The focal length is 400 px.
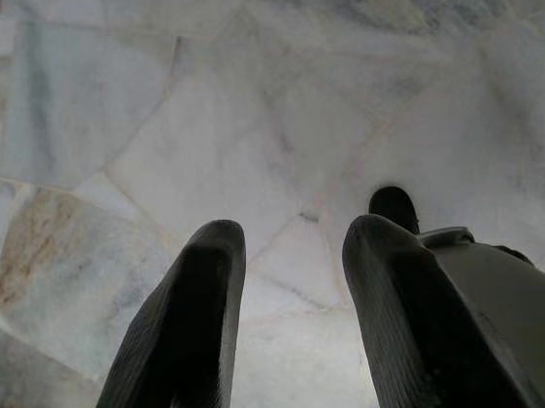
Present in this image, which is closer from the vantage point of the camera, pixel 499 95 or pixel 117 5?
pixel 499 95

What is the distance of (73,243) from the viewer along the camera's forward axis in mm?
762

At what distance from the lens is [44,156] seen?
77.5cm

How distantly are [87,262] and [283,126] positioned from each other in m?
0.455

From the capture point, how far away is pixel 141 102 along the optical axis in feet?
2.368

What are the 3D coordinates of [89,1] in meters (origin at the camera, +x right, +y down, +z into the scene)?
(-0.347, -0.384, 0.746)

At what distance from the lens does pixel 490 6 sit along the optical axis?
23.80 inches

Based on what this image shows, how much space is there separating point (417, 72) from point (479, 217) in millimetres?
244

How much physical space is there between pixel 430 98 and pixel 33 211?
0.762m

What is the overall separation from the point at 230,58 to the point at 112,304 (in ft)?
1.648

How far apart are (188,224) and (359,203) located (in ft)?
0.981

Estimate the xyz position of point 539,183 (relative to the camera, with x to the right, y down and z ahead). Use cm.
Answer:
(40.1, -3.2, 59.9)

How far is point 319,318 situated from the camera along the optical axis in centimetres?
66.8

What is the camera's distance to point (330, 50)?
64.8 centimetres

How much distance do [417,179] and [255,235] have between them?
0.279 m

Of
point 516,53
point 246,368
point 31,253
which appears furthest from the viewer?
point 31,253

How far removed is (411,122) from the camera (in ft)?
2.058

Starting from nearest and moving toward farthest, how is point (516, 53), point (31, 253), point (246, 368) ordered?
point (516, 53)
point (246, 368)
point (31, 253)

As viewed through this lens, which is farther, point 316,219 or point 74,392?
point 74,392

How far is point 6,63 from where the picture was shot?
0.801m

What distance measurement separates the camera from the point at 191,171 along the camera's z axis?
27.69 inches

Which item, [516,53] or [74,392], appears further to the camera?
[74,392]

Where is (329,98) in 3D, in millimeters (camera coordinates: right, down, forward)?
(93, -173, 650)
